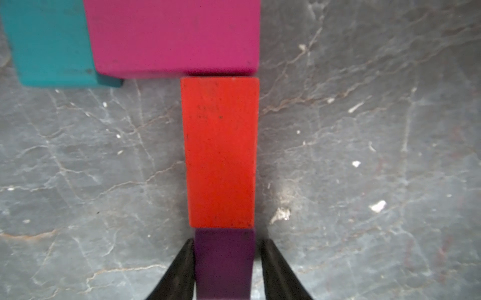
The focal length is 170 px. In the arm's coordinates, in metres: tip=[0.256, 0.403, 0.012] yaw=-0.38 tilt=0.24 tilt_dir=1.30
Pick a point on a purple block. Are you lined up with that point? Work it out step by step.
Purple block: pixel (223, 262)
Going straight down, the gripper lands at: (234, 246)
Gap right in the picture ≈ -0.005 m
Gap up in the picture ≈ 0.004 m
Picture right, in the arm's axes = (cos(yaw), sin(yaw)) = (cos(-0.38), sin(-0.38)) = (0.929, -0.371)
Picture up, in the arm's axes = (-sin(yaw), cos(yaw)) = (0.371, 0.929)
Move = gap right × picture right + gap up × picture up = -0.005 × (0.929, -0.371) + 0.004 × (0.371, 0.929) = (-0.003, 0.006) m
Target = tip + move = (0.256, 0.403) + (-0.003, 0.006) = (0.253, 0.409) m
Length of the move = √((-0.003)² + 0.006²) = 0.007 m
Lined up (within 0.02 m)? 0.007 < 0.02, so yes
